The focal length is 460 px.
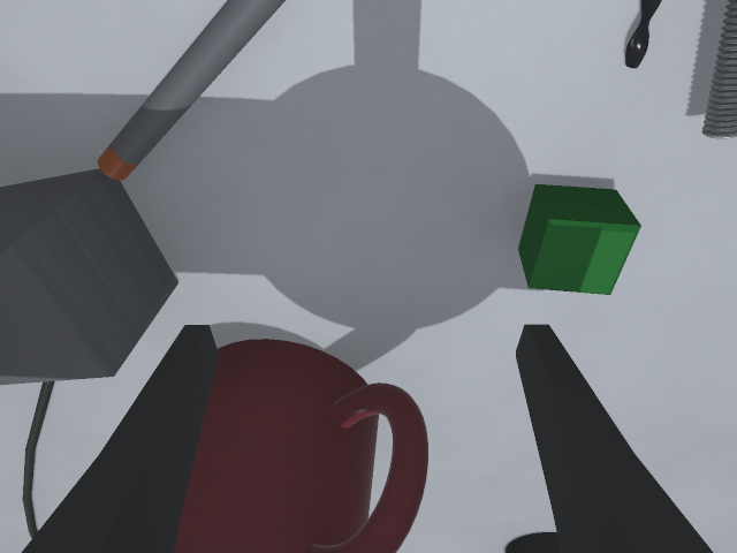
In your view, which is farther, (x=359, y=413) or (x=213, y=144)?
(x=359, y=413)

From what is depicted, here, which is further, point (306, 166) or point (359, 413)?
point (359, 413)

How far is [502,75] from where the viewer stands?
110mm

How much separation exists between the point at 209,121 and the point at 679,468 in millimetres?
224

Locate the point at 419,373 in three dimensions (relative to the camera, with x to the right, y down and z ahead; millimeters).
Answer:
(19, 37, 177)

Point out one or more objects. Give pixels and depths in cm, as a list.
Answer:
- mug (299, 457): 14.1 cm
- cube (576, 239): 11.1 cm
- pen (185, 83): 11.1 cm
- block (75, 278): 11.8 cm

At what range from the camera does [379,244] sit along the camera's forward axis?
0.469 feet

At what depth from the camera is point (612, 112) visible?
11.3 cm

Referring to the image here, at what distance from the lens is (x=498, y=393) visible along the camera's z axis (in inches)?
7.04

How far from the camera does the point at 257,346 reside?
171mm

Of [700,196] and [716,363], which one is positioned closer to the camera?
[700,196]

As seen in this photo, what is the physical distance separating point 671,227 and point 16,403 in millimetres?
275

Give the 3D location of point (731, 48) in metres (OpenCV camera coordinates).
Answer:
(0.072, -0.045, 0.092)

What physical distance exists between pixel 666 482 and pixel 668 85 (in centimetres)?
17.5

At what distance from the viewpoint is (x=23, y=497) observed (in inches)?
10.66

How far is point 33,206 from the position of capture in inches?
4.74

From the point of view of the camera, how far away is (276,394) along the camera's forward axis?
0.506 ft

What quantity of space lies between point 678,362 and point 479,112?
4.50 inches
